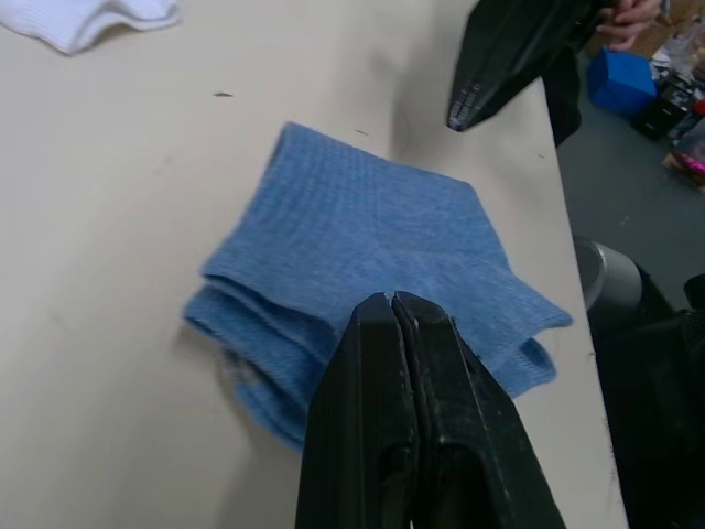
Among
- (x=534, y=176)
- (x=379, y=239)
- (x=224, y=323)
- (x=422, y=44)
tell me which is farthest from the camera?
(x=422, y=44)

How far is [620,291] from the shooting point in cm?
34.0

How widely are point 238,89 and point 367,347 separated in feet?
0.521

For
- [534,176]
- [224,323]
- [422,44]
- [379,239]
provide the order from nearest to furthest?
[224,323] < [379,239] < [534,176] < [422,44]

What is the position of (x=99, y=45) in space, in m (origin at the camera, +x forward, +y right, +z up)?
(0.184, -0.109, 0.092)

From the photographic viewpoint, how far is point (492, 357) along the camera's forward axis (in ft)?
0.352

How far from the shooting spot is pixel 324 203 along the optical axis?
13.8 cm

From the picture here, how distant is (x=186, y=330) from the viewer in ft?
0.392

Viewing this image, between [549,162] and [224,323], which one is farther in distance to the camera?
[549,162]

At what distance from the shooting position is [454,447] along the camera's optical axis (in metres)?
0.056

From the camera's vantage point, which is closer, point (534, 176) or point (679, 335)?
point (534, 176)

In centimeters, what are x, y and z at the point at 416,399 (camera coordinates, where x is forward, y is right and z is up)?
(6.2, 0.9, -1.9)

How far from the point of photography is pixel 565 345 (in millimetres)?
156

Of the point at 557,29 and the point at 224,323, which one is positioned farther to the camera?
the point at 557,29

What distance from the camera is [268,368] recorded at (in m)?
0.101

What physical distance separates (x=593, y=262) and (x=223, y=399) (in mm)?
328

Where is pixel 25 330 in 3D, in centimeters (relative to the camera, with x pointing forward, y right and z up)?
(11.0, -8.4, -1.7)

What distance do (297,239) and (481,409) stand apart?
74 millimetres

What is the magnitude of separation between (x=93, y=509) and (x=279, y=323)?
5.5 cm

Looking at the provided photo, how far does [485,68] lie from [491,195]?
0.062 m

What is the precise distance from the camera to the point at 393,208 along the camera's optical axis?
0.490ft

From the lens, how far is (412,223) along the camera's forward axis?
14.8 cm
